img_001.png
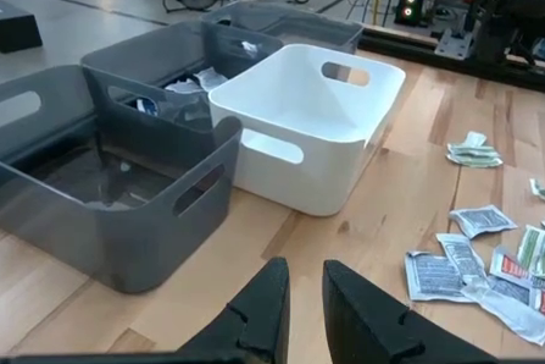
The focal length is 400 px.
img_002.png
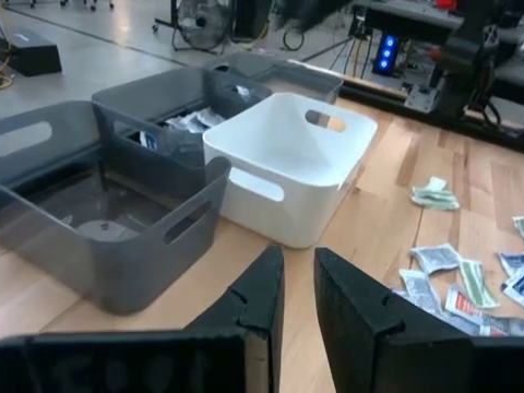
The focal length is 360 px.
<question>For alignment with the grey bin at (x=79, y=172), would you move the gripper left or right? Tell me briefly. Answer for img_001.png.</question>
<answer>Should be left.</answer>
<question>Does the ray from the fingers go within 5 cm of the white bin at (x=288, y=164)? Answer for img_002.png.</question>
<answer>no</answer>
